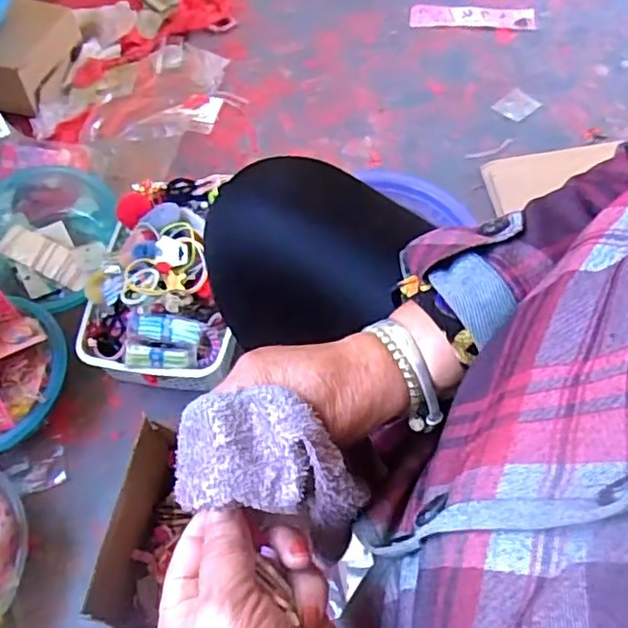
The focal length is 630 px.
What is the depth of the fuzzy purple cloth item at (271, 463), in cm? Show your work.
Opposite edges: (179, 430), (369, 498)
Actual span ≈ 9.3 cm
Span in pixels = √((369 - 179)² + (498 - 430)²) = 202 px
Depth = focal length × actual span / span in pixels = 630 × 9.3 / 202 = 29.0 cm
